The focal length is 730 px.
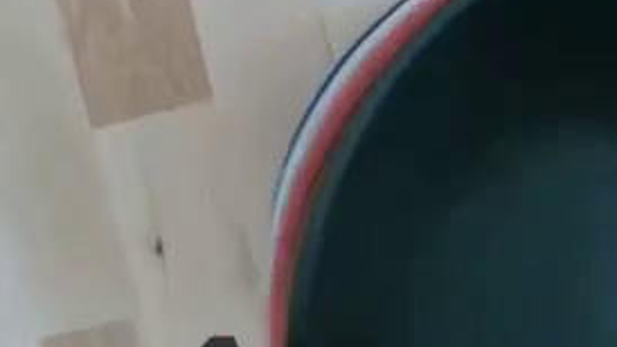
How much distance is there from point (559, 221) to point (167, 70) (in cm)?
14.3

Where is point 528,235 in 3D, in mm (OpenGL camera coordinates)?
(50, -15, -180)

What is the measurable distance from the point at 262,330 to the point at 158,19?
0.394ft

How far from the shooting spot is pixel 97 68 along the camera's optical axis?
26.0 centimetres

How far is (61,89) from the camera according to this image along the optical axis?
260mm

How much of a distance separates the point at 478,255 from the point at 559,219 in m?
0.02

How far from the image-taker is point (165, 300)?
272 millimetres

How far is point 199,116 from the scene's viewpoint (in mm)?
264

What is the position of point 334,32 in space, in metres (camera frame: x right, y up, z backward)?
(0.008, 0.048, -0.263)

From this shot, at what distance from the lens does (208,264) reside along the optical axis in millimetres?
271

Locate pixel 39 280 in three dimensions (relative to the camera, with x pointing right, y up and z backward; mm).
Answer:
(-103, -41, -268)

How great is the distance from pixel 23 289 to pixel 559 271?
0.19 metres

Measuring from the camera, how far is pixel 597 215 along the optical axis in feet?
0.60

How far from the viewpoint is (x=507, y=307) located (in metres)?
0.18

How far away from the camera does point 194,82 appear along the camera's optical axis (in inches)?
10.32

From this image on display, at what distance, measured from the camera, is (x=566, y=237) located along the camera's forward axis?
181 millimetres

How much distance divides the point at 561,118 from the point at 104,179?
0.16 m
